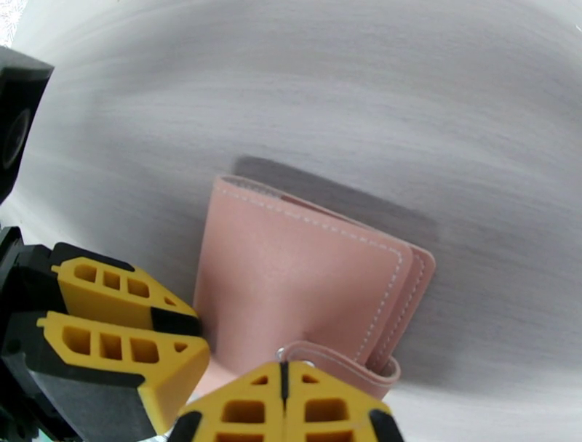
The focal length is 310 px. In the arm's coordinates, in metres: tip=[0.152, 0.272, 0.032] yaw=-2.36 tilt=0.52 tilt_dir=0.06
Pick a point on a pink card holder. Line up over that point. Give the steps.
Pink card holder: at (300, 283)
Spot straight below the gripper: (321, 343)
Error right in the image ≈ -0.002 m
Error up in the image ≈ 0.031 m
Image right, in the arm's axes = (cos(yaw), sin(yaw)) = (cos(-2.36), sin(-2.36)) = (-0.710, -0.704)
Image up, in the arm's axes = (-sin(yaw), cos(yaw)) = (0.704, -0.710)
Move = error right × image right + error up × image up = -0.002 × (-0.710, -0.704) + 0.031 × (0.704, -0.710) = (0.023, -0.021) m
New position = tip + move = (0.152, 0.272) + (0.023, -0.021) = (0.175, 0.251) m
Length of the move = √(0.023² + (-0.021)²) = 0.031 m
Lined up already (within 0.02 m)? 0.031 ≥ 0.02, so no
